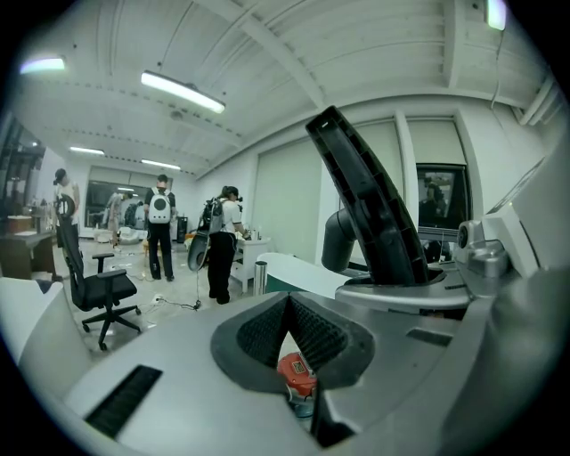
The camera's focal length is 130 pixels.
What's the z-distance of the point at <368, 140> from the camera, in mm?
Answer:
1472 millimeters
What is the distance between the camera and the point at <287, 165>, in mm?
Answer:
2336 millimeters
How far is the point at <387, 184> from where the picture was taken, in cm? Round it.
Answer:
9 centimeters
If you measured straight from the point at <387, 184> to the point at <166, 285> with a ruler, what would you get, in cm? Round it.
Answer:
250 centimeters
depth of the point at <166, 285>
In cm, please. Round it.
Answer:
149 centimeters
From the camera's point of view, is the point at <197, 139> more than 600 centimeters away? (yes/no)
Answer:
no
